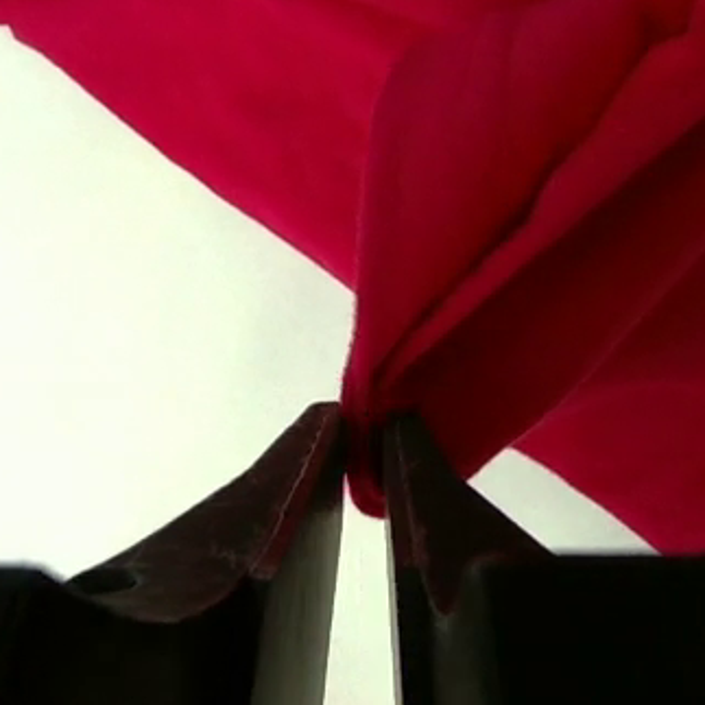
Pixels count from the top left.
Question: Which side of the fingers is the red cloth near [701, 88] on, and how far over?
Answer: right 5.6 cm

Question: What is the depth gap between the gripper fingertips and the red cloth near [701, 88], along the approach direction only?
Answer: 3.8 cm

